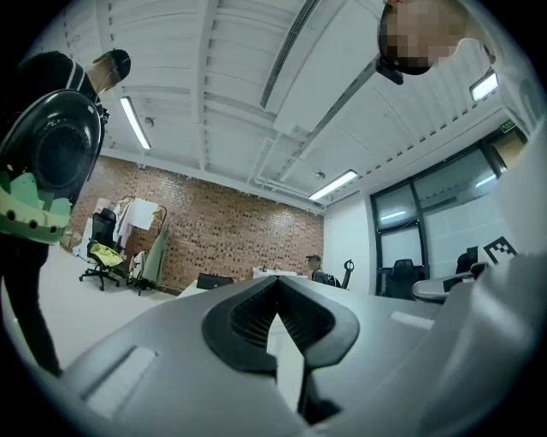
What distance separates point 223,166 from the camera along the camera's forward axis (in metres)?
2.776

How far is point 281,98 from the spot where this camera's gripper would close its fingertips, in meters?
1.667

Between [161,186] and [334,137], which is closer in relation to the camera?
[334,137]

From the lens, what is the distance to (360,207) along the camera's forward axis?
8.270 ft

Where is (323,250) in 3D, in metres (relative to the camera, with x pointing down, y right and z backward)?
(0.941, 1.311, -3.295)

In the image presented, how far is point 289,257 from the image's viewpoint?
289.8 centimetres

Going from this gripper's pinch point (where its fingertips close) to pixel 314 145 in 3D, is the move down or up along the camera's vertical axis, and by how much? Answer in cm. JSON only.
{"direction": "up", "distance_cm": 112.6}

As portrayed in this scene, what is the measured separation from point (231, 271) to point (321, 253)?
2.316 metres

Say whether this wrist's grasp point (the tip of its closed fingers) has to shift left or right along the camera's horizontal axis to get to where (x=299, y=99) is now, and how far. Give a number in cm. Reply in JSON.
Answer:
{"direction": "right", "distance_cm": 25.3}

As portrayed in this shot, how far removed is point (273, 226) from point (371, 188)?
2.344m

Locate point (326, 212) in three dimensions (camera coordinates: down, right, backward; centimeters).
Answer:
(-8.3, 148.5, -353.0)

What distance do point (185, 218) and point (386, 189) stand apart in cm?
427.9

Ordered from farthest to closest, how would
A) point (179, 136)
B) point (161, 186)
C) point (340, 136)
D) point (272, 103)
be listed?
point (161, 186), point (179, 136), point (340, 136), point (272, 103)

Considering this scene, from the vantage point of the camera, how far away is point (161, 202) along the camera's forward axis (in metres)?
2.151

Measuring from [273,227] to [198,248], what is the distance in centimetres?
164.1

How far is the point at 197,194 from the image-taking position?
2496 millimetres

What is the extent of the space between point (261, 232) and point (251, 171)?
4.330 ft

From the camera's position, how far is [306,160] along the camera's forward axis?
2.333 m

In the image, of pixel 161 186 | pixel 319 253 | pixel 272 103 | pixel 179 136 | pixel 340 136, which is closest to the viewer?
pixel 272 103

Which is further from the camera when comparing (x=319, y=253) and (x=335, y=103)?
(x=319, y=253)

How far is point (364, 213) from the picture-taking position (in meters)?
2.392

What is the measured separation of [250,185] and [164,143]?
2228mm

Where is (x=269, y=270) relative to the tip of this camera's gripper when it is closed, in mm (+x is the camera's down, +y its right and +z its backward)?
(1119, -120, -2487)

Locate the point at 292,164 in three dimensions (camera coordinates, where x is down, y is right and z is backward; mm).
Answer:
(-955, 328, -2268)

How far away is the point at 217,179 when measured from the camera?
8.970 feet

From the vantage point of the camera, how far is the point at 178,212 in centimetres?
225.3
